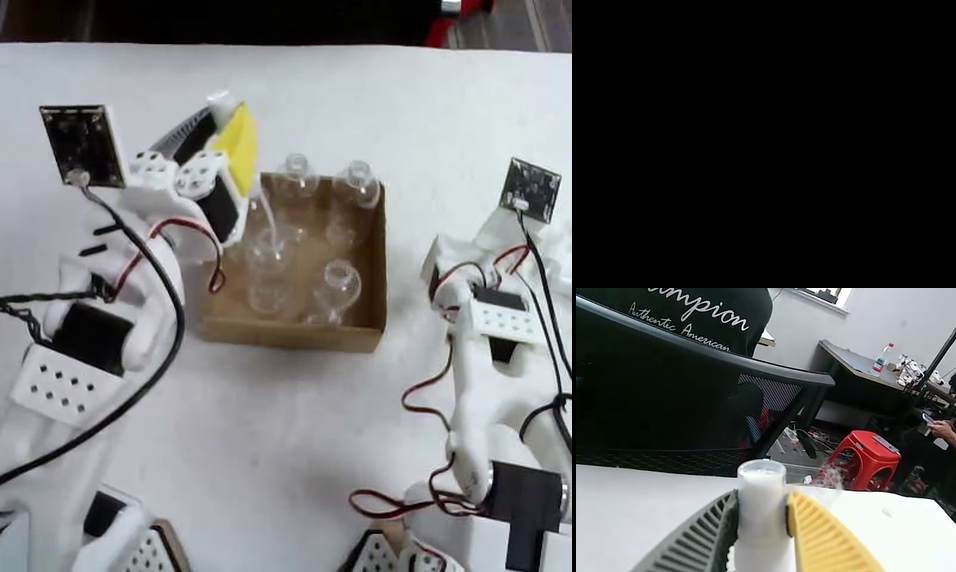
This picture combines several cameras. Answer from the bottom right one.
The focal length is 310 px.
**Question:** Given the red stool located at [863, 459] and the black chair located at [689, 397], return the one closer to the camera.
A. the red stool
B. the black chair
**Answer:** B

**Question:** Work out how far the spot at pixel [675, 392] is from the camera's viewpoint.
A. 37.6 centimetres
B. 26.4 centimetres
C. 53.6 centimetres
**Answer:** C

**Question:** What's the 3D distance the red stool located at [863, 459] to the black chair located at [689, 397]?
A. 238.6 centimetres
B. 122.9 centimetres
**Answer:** B

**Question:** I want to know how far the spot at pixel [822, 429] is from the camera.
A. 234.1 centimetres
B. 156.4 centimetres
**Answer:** A

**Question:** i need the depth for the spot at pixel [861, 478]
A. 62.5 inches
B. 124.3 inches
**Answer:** A

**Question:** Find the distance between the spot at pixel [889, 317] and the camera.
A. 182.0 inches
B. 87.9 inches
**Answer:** B

